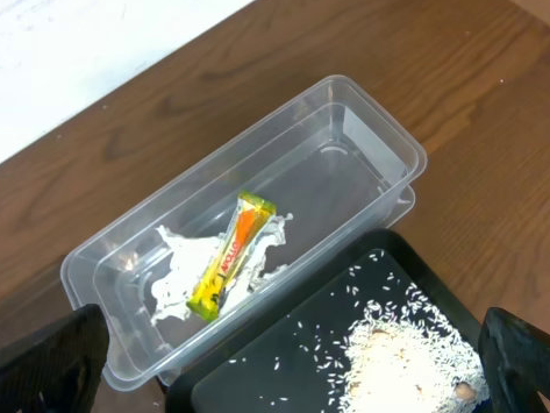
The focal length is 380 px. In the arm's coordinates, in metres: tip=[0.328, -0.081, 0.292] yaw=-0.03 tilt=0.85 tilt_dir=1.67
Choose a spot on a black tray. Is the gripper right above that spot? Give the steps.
Black tray: pixel (236, 379)
Going straight down, the gripper lands at: (335, 360)
Offset right in the picture ≈ -0.098 m
Offset up in the picture ≈ -0.018 m
Picture right, in the arm's axes = (cos(yaw), sin(yaw)) = (cos(-0.03), sin(-0.03)) = (1.000, -0.030)
Picture up, in the arm's axes = (-sin(yaw), cos(yaw)) = (0.030, 1.000)
Move = offset right × picture right + offset up × picture up = -0.098 × (1.000, -0.030) + (-0.018) × (0.030, 1.000) = (-0.099, -0.015) m
New position = tip + move = (0.328, -0.081) + (-0.099, -0.015) = (0.229, -0.096) m
Length of the move = √((-0.099)² + (-0.015)²) = 0.100 m
Lined up (within 0.02 m)? 0.100 ≥ 0.02, so no
